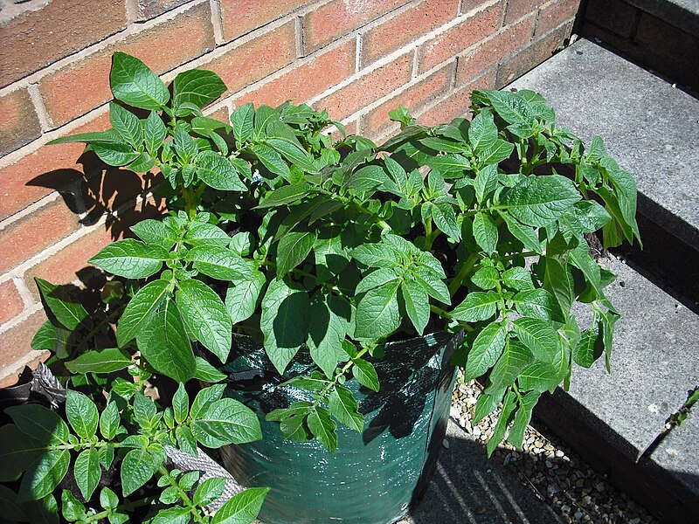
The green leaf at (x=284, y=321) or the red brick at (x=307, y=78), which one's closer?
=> The green leaf
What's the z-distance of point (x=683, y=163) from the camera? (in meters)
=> 1.85 meters
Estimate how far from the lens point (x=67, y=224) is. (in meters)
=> 1.41 meters
